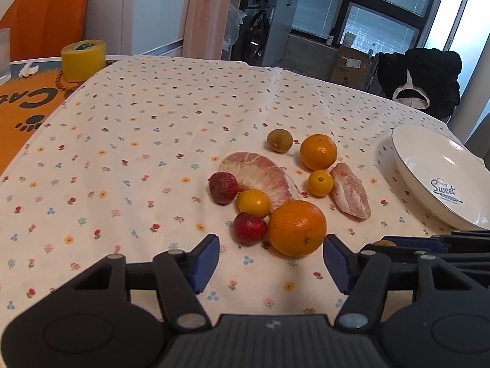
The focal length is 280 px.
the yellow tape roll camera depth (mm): 328
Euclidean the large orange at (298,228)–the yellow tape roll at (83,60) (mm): 404
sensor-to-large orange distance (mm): 189
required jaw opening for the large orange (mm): 43
